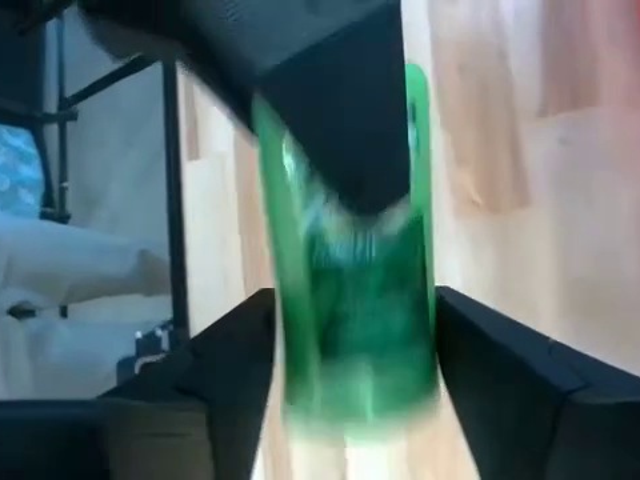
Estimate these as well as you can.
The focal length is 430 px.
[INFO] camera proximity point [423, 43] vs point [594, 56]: Point [594, 56].
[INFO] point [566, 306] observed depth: 22.7 centimeters.
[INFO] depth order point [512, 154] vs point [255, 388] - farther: Point [512, 154].
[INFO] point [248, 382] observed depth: 7.8 centimeters.
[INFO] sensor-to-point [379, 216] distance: 9.2 centimeters.
